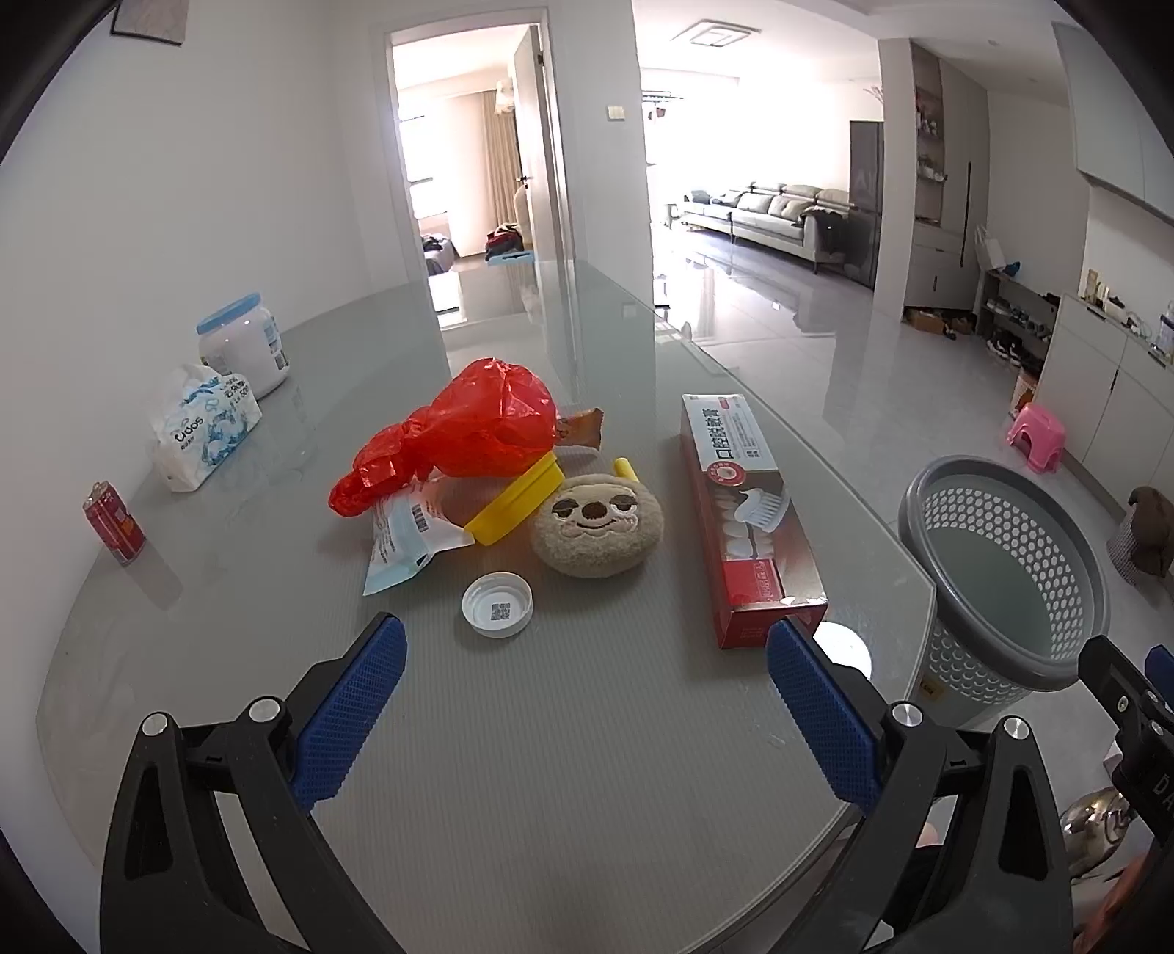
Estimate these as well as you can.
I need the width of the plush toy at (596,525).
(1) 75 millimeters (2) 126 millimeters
(1)
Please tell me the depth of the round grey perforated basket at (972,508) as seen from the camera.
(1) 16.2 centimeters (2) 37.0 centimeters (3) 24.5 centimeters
(2)
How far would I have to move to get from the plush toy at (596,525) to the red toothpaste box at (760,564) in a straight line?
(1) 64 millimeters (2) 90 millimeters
(2)
